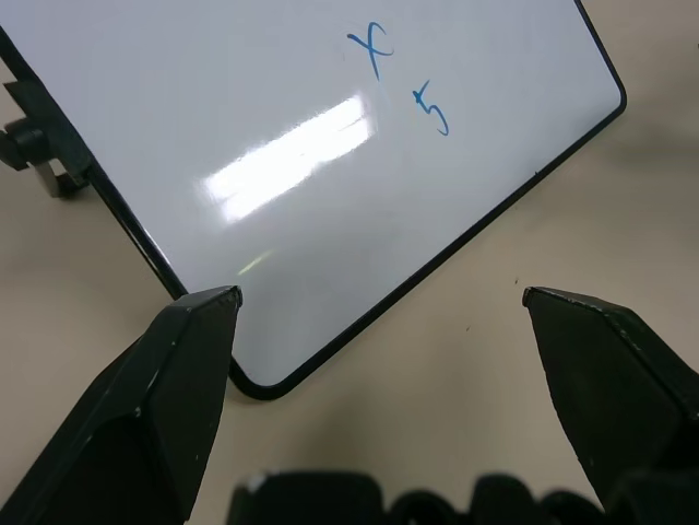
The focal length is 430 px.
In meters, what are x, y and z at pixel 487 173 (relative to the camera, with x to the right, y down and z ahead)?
(0.068, -0.045, 0.212)

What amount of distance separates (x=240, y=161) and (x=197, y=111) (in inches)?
0.92

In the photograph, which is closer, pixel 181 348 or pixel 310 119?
pixel 181 348

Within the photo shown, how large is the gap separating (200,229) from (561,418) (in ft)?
0.409

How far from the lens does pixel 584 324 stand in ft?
0.262

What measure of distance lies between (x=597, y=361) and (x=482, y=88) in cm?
18.0

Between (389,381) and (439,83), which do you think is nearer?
(389,381)

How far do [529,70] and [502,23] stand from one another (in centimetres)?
2.9

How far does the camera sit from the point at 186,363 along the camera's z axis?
0.070 meters

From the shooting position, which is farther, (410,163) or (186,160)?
(410,163)

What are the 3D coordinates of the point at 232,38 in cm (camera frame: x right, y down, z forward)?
(-4.6, -8.8, 16.5)

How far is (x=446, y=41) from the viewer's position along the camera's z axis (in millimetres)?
212

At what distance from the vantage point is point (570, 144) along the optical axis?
242 millimetres

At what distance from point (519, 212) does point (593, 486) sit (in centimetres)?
16.2

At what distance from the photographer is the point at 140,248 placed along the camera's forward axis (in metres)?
0.144

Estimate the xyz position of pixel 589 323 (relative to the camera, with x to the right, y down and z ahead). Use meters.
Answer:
(0.044, 0.011, 0.079)

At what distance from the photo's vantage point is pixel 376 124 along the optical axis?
0.189 m

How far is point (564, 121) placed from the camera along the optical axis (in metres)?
0.242

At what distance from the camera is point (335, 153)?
179mm

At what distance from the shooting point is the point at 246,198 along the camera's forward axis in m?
0.161

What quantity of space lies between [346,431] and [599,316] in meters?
0.106

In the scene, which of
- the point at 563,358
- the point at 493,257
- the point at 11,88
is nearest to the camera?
the point at 563,358

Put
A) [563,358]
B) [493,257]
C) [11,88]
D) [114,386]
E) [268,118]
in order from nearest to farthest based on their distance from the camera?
[114,386] → [563,358] → [11,88] → [268,118] → [493,257]
